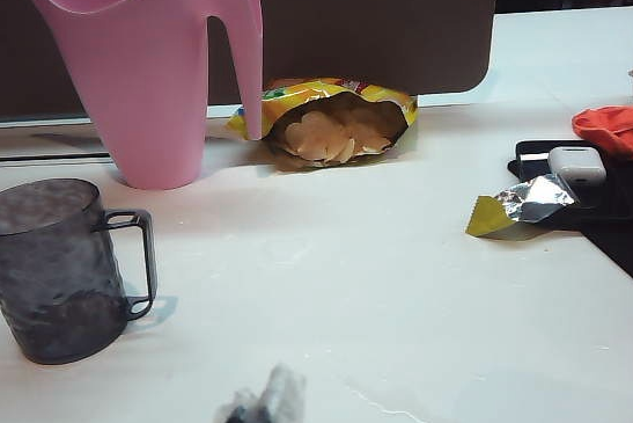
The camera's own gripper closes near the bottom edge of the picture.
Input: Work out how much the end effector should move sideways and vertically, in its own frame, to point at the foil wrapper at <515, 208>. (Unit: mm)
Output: Go 177 millimetres right and 138 millimetres down.
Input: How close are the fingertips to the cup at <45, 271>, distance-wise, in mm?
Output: roughly 252 millimetres
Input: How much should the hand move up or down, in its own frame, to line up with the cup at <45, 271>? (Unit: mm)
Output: The gripper should go 108 millimetres down.
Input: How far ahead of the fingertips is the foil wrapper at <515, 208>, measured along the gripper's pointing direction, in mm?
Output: 308 millimetres forward.
